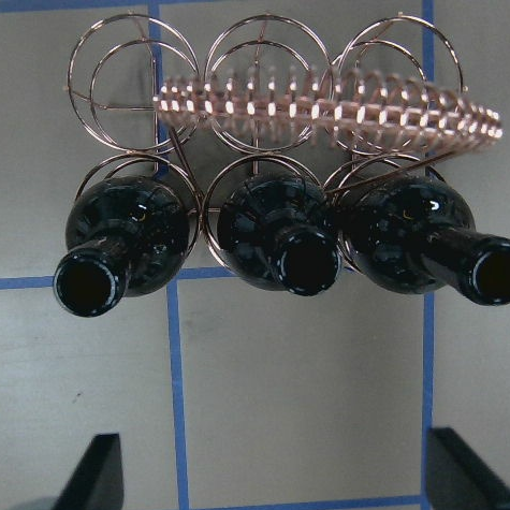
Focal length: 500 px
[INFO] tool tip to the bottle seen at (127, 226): 136 mm
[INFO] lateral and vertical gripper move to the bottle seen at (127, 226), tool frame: left by 66 mm, then up by 66 mm
